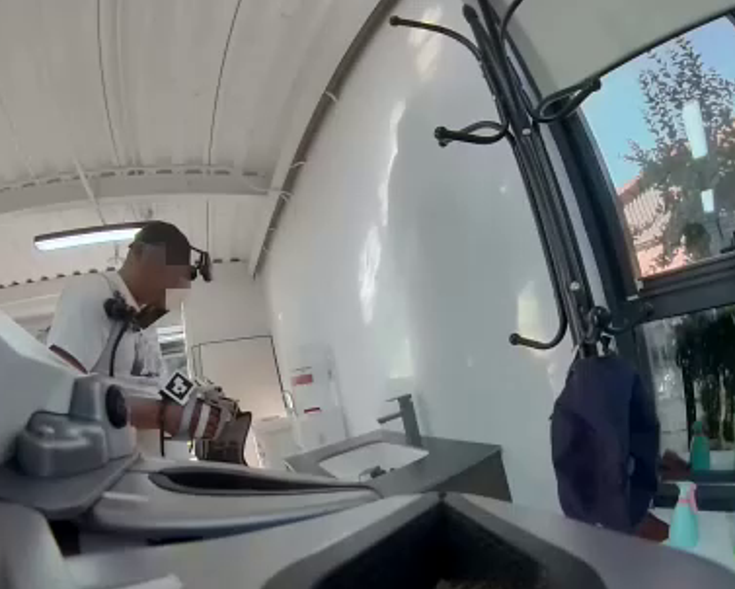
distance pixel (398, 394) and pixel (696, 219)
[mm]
1190 mm
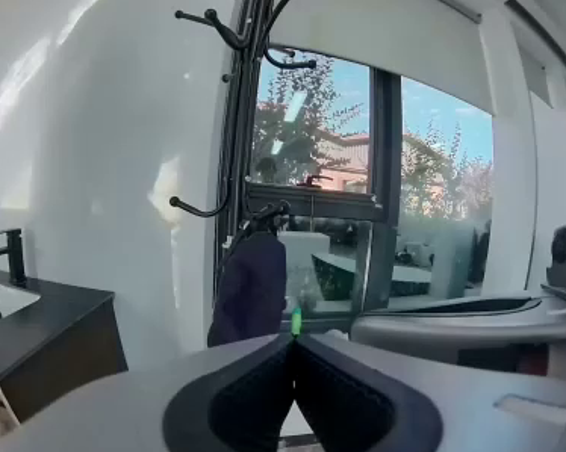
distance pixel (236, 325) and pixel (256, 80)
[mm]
445 mm
